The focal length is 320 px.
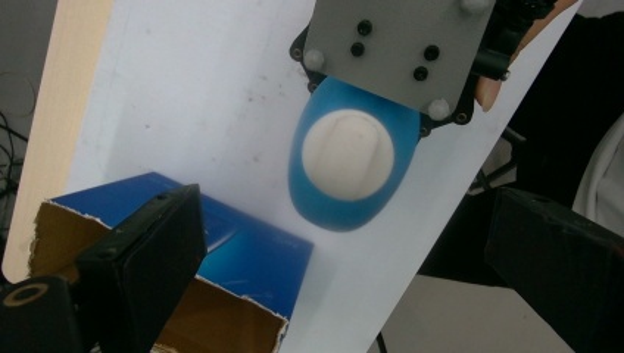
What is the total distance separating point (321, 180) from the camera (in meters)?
0.118

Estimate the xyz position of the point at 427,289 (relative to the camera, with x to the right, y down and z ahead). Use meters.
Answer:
(0.415, 0.404, 1.148)

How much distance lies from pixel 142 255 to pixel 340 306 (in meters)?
0.430

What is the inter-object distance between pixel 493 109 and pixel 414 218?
0.161 meters

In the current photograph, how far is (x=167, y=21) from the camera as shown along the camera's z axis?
0.398m

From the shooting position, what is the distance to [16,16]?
119.6 centimetres

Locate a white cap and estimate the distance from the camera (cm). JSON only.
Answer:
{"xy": [349, 155], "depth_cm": 11.2}

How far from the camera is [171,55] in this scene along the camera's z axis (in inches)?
16.00

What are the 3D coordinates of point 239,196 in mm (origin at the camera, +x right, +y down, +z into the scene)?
(-100, 26, 436)

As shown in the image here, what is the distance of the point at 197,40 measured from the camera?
0.398 m

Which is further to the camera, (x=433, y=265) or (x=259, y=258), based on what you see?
(x=433, y=265)

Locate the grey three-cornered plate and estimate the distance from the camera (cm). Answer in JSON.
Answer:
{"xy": [398, 47], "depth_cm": 10.0}

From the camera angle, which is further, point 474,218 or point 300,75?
point 474,218

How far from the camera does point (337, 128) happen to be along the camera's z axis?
11.1cm

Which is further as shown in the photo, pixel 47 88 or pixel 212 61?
pixel 47 88

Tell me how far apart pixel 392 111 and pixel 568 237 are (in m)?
0.071

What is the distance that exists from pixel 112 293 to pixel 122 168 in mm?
453

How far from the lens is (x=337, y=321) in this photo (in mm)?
460

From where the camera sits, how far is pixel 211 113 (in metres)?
0.416
